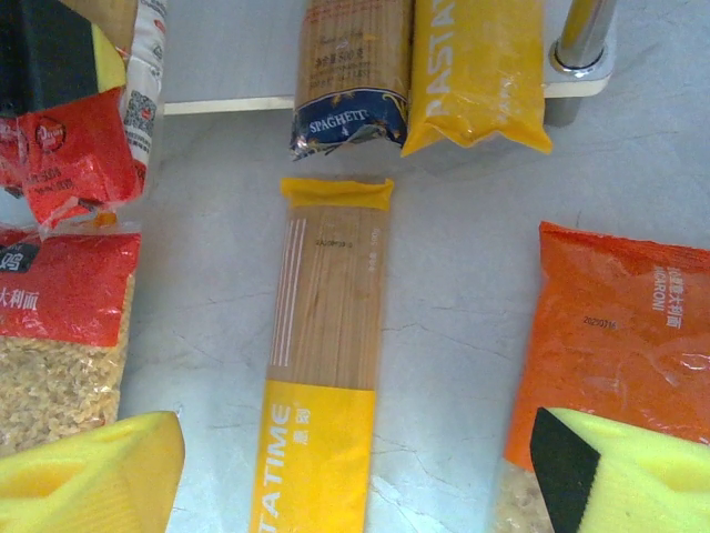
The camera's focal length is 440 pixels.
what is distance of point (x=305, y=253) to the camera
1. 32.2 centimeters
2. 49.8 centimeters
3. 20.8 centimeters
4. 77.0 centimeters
1
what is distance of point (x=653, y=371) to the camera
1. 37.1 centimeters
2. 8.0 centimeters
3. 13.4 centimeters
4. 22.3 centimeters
4
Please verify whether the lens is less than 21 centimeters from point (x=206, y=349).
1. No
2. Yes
1
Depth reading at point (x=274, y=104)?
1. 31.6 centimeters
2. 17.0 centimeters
1
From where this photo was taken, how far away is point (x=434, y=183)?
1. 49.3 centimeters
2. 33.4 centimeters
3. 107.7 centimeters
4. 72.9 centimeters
2
